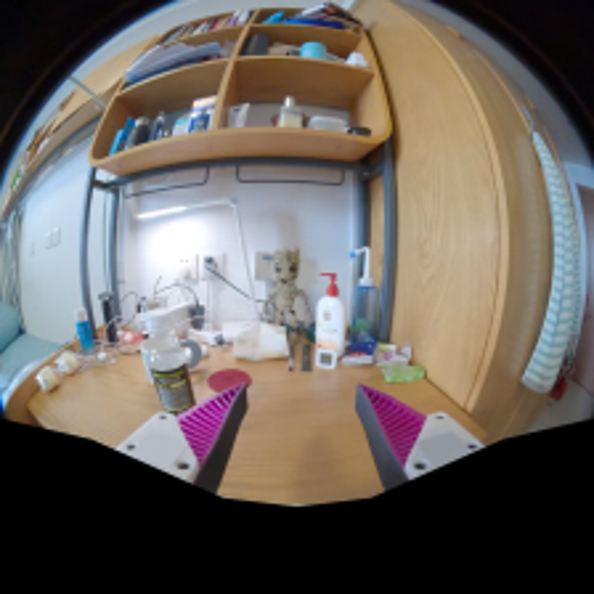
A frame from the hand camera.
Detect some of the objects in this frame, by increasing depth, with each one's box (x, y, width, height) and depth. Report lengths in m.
clear bottle with black label: [148, 331, 48, 83]; 0.237 m
red round coaster: [207, 369, 45, 23]; 0.426 m
green plastic packet: [382, 366, 42, 16]; 0.439 m
white pump bottle: [316, 273, 31, 93]; 0.521 m
Groot figurine: [265, 249, 48, 80]; 0.618 m
blue bottle: [350, 247, 29, 108]; 0.621 m

